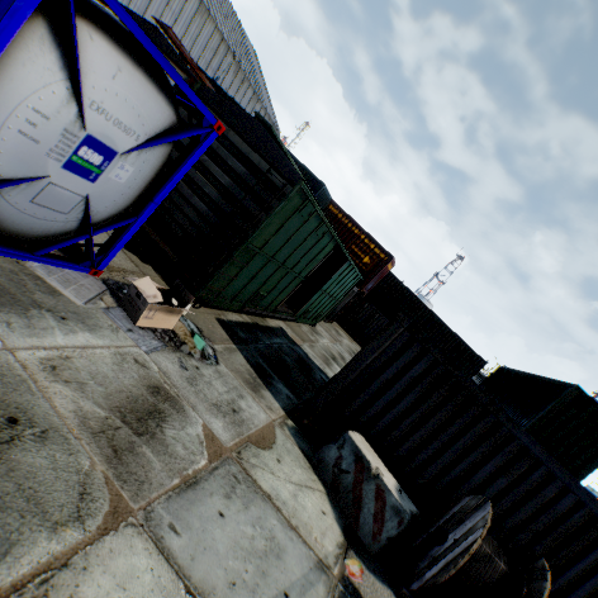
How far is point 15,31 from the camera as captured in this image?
3.57m

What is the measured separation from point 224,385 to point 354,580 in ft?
11.3

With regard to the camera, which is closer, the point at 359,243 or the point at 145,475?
the point at 145,475

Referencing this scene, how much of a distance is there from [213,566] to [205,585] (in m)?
0.23

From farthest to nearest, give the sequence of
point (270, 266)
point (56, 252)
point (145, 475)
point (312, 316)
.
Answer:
point (312, 316) > point (270, 266) > point (56, 252) > point (145, 475)

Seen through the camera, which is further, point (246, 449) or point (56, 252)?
point (56, 252)

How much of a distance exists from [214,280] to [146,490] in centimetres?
542

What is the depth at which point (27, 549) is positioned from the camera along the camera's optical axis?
2.51 meters

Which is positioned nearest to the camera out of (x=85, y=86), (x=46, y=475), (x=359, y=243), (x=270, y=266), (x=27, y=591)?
(x=27, y=591)

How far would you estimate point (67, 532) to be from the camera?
2787mm

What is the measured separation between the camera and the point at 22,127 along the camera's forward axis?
4.19m

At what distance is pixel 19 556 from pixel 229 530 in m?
2.05

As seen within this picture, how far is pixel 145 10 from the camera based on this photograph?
3318cm

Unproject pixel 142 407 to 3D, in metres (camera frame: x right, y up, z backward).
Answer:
(-1.81, -1.27, -4.62)

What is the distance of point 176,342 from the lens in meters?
6.73

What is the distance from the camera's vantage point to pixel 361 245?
86.3ft

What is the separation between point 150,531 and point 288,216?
685 centimetres

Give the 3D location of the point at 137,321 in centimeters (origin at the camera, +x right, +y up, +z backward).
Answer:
(-240, -35, -603)

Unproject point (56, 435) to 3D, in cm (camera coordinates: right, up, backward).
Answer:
(-208, -118, -341)

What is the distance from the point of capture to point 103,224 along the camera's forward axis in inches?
235

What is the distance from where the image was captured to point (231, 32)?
46234mm

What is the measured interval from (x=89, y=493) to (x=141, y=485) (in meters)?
0.55

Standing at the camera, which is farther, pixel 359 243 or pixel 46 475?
pixel 359 243
